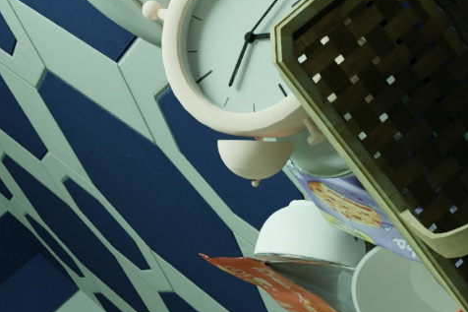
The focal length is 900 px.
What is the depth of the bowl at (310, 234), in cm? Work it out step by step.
Edge pixels: (257, 239), (366, 249)
Actual size ≈ 11.2 cm
Size in the image = sqrt((366 - 257)^2 + (249 - 239)^2) = 109 px
Depth = focal length * actual size / size in the image = 900 * 11.2 / 109 = 92.5 cm
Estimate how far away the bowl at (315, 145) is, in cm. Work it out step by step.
Edge pixels: (297, 168), (397, 79)
Actual size ≈ 9.9 cm
Size in the image = sqrt((397 - 297)^2 + (168 - 79)^2) = 134 px
Depth = focal length * actual size / size in the image = 900 * 9.9 / 134 = 66.5 cm
